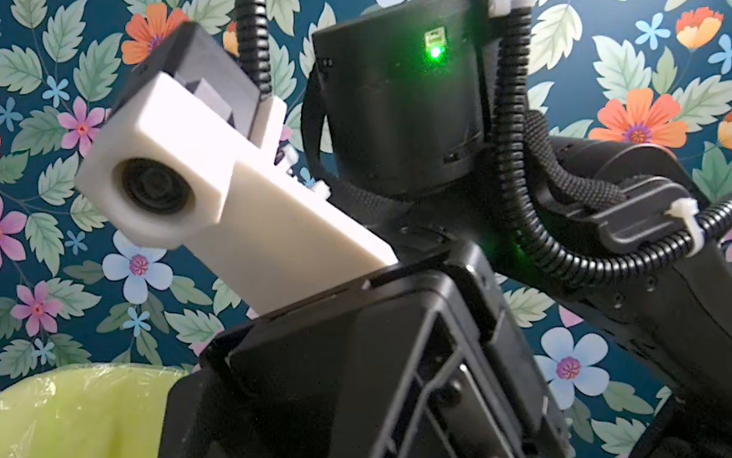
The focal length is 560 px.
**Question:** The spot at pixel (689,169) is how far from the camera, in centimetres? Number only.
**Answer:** 68.8

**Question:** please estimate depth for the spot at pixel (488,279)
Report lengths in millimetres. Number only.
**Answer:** 164

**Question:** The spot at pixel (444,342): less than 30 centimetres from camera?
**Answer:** yes

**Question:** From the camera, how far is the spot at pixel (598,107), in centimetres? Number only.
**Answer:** 67.1

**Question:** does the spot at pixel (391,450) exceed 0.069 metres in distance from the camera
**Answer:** yes

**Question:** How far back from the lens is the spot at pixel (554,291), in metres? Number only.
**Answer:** 0.260

